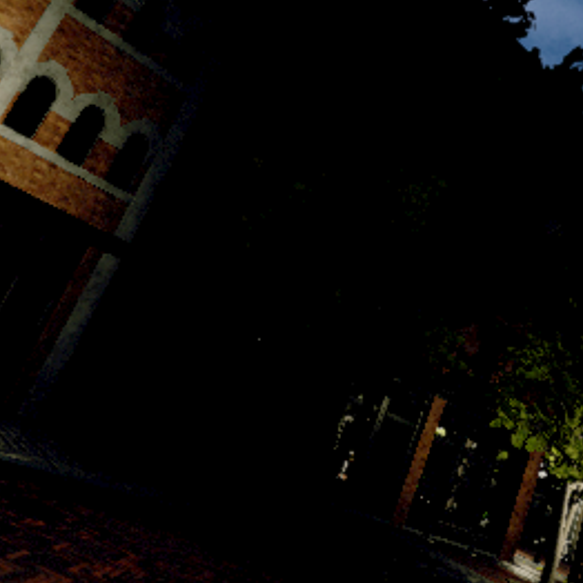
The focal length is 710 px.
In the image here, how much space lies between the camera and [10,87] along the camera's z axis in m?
12.5

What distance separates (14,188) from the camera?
12735 mm

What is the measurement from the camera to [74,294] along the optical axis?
13.8m

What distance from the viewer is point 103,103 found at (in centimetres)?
1349

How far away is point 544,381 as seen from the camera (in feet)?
61.1

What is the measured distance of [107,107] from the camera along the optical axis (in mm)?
13561

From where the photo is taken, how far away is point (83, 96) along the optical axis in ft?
43.6

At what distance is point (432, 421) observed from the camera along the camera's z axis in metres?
20.1
